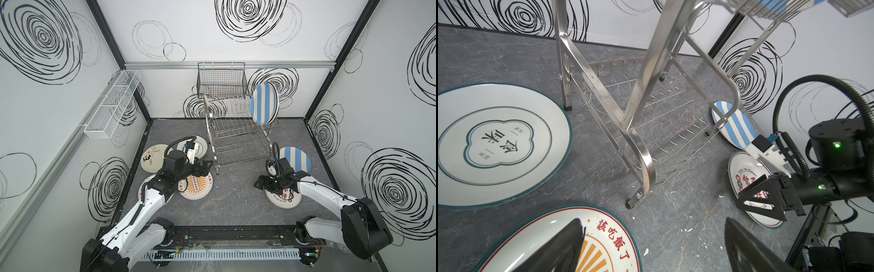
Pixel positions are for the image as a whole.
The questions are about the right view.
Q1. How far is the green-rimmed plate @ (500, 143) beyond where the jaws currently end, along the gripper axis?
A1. 15.5 centimeters.

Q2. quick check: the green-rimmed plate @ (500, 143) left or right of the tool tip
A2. Left.

